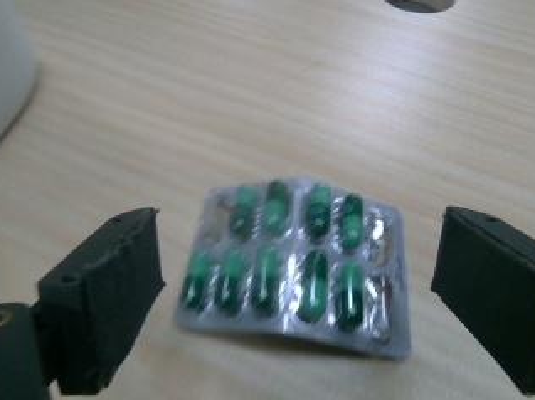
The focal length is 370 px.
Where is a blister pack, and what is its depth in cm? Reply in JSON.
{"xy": [295, 274], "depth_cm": 11.8}
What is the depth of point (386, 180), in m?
0.158
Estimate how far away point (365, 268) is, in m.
0.125
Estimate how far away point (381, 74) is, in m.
0.195
